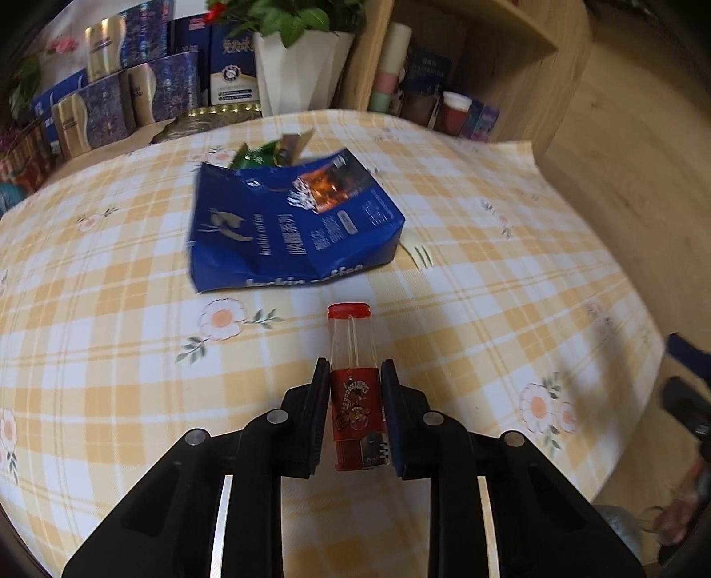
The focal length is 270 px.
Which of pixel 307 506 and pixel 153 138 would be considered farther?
pixel 153 138

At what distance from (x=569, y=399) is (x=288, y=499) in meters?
0.22

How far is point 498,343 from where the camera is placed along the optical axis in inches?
7.26

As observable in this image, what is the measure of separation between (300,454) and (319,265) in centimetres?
12.4

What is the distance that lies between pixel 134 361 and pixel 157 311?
0.125 feet

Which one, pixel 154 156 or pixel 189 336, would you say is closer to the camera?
pixel 189 336

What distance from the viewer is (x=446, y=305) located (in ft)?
0.65

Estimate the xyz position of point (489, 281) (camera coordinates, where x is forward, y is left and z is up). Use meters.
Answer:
(0.223, -0.121, 0.013)

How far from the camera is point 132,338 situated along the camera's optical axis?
0.13 meters

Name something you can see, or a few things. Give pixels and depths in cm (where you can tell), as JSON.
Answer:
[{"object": "checked tablecloth", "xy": [111, 356]}, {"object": "red lighter", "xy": [354, 400], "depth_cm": 11.0}, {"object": "crumpled blue coffee bag", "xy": [284, 222], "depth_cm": 19.4}, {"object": "green wrapper", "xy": [253, 156], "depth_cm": 23.4}, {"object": "pale plastic fork", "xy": [420, 254], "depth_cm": 22.4}]

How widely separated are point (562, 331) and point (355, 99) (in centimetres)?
44.8

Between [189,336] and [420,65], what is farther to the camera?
[420,65]

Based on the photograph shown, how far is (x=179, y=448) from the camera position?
5.8 centimetres

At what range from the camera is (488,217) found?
0.29 meters

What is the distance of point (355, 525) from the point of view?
0.332 ft

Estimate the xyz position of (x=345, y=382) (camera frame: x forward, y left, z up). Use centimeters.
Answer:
(11.3, 0.3, -3.7)

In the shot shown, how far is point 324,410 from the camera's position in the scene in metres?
0.09

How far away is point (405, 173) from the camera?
31.4 centimetres
